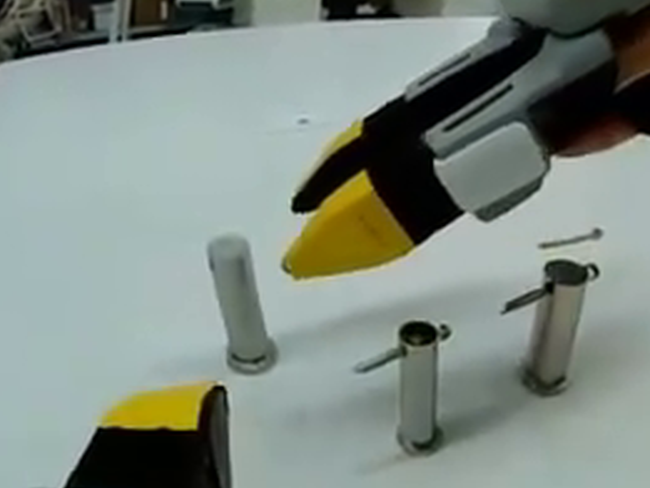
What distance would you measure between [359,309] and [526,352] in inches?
3.76

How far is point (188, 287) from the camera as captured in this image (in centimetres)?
30.9

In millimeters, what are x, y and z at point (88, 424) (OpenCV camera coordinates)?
(-118, 86, 223)

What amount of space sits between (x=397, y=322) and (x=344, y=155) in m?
0.10

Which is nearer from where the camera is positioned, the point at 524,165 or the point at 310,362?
the point at 524,165

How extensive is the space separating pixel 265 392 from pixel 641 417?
0.567 ft

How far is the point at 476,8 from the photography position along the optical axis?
3.03 meters

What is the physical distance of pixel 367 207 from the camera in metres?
0.18

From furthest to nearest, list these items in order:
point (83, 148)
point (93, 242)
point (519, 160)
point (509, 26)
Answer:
point (83, 148)
point (93, 242)
point (509, 26)
point (519, 160)

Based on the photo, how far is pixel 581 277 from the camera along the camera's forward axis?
7.60 inches

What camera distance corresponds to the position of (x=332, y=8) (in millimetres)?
3772

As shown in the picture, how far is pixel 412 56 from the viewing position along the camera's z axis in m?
0.81

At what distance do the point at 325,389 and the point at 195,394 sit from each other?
13.9 cm

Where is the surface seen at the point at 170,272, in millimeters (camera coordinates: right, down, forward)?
(-98, 20, 322)

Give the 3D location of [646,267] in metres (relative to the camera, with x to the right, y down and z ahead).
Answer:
(0.204, 0.021, 0.294)

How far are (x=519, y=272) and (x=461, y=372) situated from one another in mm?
94

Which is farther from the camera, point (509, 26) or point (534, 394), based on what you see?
point (534, 394)

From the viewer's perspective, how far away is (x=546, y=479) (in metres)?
0.18

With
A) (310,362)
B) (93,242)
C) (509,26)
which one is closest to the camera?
(509,26)

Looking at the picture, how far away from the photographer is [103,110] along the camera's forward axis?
59.2cm

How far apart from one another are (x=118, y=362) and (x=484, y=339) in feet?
0.63

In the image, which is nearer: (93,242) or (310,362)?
(310,362)

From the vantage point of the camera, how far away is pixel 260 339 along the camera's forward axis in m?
0.25
